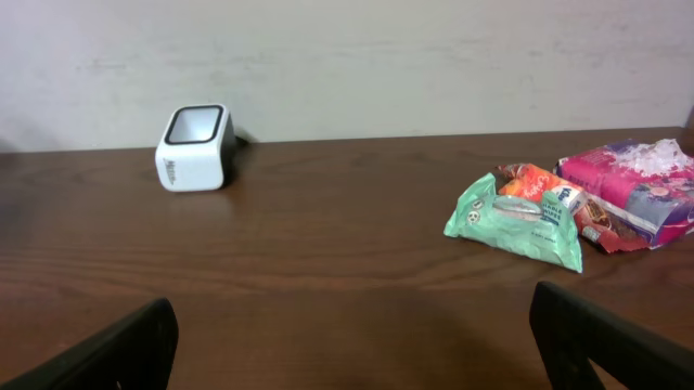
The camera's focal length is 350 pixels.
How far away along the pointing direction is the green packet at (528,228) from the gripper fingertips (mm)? 216 millimeters
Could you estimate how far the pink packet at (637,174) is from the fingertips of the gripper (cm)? 39.8 centimeters
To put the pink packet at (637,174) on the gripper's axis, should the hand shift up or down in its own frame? Down
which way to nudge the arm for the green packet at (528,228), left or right Right
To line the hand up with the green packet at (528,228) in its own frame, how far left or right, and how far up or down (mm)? 172 millimeters right, 95 millimeters down
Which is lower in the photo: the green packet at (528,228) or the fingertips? The fingertips
